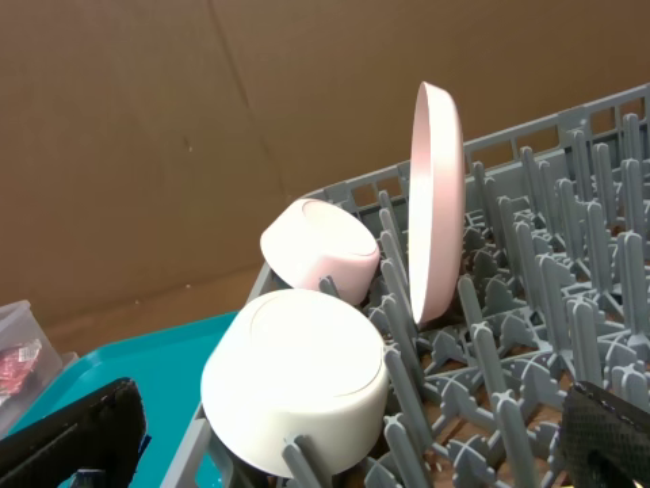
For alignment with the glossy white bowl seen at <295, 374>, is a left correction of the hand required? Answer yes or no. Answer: Yes.
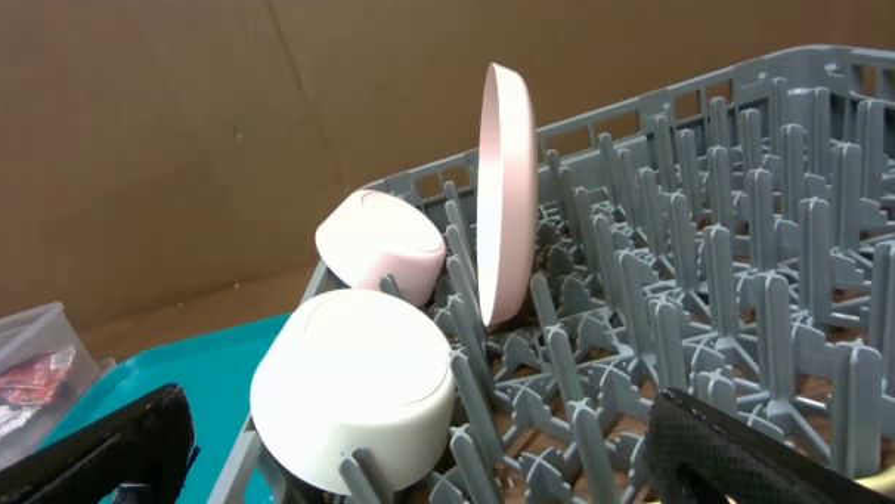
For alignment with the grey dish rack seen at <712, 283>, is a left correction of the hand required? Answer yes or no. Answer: No.
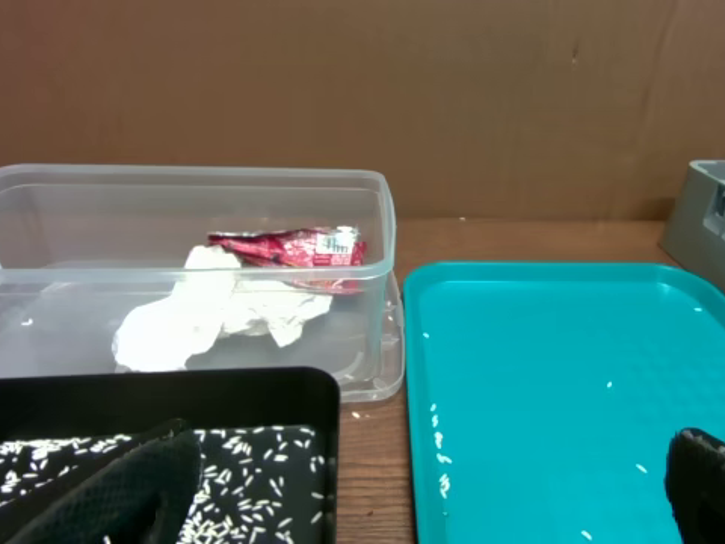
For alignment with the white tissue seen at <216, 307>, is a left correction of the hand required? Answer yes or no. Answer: Yes.
